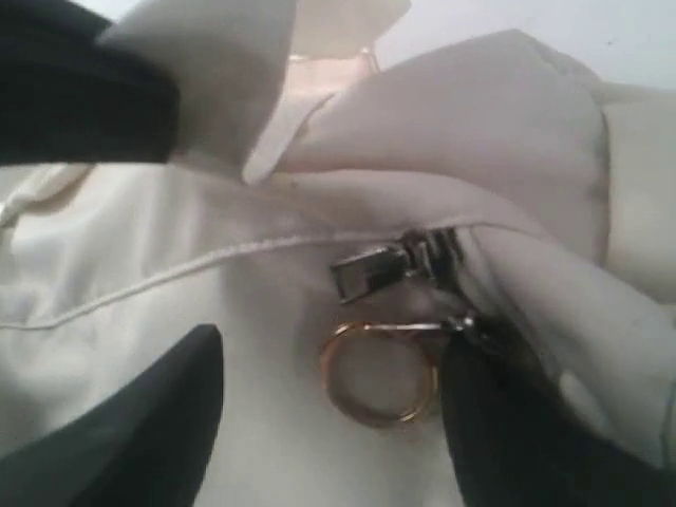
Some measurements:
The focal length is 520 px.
The z-distance from the camera to the spot at pixel (157, 487) is 79 millimetres.
Ranking the spot at pixel (102, 452) and the spot at pixel (184, 406) by depth, the farther comes out as the spot at pixel (184, 406).
The real-world distance between the spot at pixel (102, 452) and the spot at pixel (157, 487) is approximately 16 millimetres.
From where the picture was taken, the spot at pixel (181, 377) is about 91 millimetres away.
